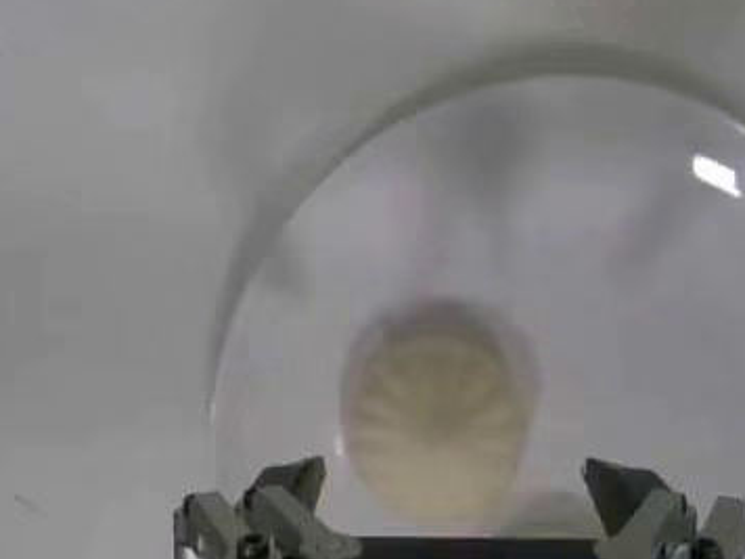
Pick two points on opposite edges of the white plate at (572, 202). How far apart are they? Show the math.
True size: about 19.6 cm
Opposite edges: (529, 513), (683, 97)
Size in pixels = sqrt((683 - 529)^2 + (513 - 97)^2) = 444 px
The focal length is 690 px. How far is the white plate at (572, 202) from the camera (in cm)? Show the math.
Depth = focal length * true size / size in pixels = 690 * 19.6 / 444 = 30.5 cm
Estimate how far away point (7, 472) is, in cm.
29.7
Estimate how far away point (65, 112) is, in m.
0.290
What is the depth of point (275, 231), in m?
0.299
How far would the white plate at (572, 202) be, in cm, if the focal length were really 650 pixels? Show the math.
Depth = focal length * true size / size in pixels = 650 * 19.6 / 444 = 28.7 cm
